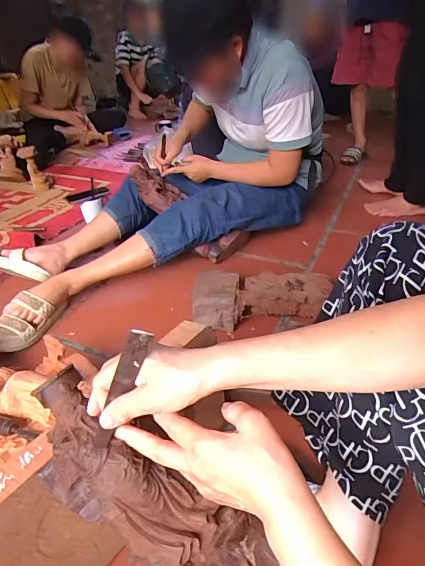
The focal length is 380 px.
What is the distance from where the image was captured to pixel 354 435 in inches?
17.15

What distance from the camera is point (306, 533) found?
25.7cm

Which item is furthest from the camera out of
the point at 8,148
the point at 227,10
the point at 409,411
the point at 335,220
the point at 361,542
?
the point at 8,148

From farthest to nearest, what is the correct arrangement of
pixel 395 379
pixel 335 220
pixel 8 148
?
1. pixel 8 148
2. pixel 335 220
3. pixel 395 379

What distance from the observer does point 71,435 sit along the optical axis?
377mm

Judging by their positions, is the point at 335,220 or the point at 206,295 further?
the point at 335,220

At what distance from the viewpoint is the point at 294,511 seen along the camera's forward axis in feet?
0.877

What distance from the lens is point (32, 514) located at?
39.3cm

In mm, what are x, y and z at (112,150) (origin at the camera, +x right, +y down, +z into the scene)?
(-575, -760, 2200)

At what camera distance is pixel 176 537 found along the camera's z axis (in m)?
0.388

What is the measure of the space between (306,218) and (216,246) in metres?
0.384

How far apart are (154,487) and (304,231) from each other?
1069mm

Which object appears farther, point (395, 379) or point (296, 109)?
point (296, 109)

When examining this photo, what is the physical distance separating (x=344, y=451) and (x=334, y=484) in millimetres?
42

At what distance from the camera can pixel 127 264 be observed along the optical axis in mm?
987

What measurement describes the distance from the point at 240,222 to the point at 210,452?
2.651 ft

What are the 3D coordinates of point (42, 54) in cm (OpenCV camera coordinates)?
(-95.6, -128.0, 215.1)

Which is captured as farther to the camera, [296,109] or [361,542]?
[296,109]

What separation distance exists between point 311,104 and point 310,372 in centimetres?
80.2

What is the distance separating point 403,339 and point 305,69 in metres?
0.831

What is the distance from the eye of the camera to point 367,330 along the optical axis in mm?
319

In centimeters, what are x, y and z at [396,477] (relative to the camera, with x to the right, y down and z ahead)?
(20.3, 21.4, 42.3)

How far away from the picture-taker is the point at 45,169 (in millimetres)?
1881
